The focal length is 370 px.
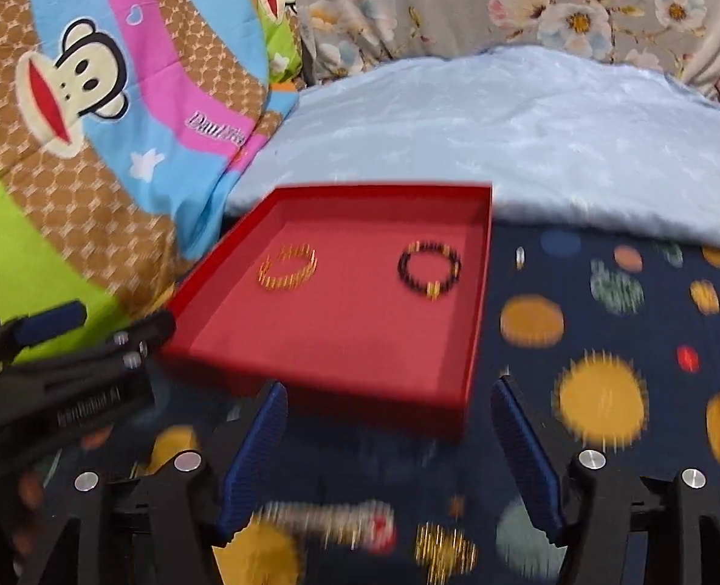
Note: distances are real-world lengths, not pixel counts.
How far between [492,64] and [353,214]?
78.7 cm

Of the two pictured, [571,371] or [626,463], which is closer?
[626,463]

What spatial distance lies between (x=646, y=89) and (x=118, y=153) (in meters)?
1.147

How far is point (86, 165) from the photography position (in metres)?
0.373

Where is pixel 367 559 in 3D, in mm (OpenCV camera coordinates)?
(1, 142, 164)

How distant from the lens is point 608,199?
31.6 cm

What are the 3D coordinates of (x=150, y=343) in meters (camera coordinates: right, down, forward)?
(-0.099, 0.024, 0.157)

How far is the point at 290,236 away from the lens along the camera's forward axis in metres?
0.418

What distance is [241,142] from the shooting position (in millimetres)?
538

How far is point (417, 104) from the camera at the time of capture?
2.127 feet

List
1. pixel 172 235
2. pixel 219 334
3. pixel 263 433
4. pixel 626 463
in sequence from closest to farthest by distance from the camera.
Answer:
pixel 263 433 → pixel 626 463 → pixel 219 334 → pixel 172 235

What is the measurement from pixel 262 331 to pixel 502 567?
25.2 cm

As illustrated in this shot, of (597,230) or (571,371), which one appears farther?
(597,230)

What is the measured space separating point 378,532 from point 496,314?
0.593ft

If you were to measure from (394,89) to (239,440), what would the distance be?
870 mm

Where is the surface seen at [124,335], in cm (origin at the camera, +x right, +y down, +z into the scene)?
(-10.5, 1.9, 14.3)

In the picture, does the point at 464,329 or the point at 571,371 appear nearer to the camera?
the point at 571,371

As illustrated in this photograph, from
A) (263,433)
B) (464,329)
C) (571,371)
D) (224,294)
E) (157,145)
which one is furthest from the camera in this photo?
(157,145)

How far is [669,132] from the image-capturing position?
47.1 cm

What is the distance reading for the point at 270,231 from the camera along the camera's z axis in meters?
0.415

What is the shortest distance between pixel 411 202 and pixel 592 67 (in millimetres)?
854

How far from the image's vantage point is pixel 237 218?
0.479m

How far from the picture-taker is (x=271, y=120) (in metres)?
0.630
